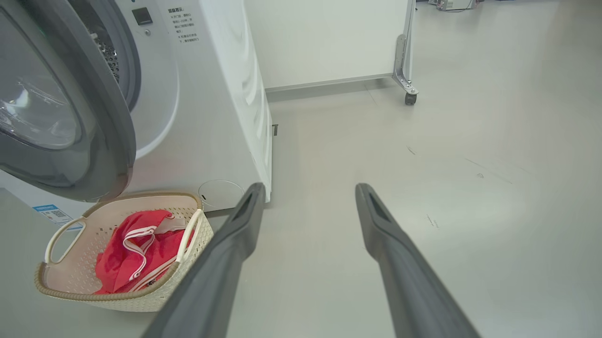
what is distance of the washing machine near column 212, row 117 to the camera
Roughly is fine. Looking through the camera, the washing machine near column 212, row 117 is about 0.39 meters away.
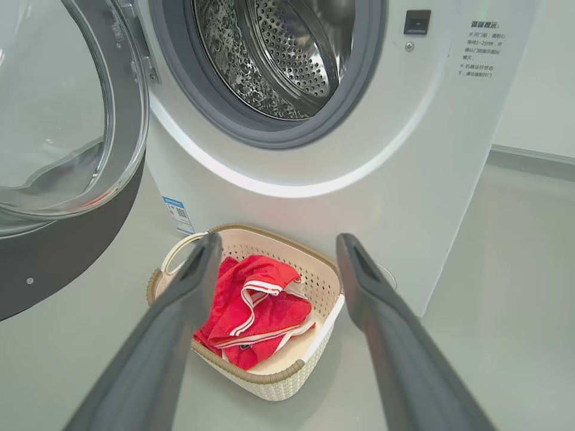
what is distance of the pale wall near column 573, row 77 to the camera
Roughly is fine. Looking through the camera, the pale wall near column 573, row 77 is about 0.64 meters away.
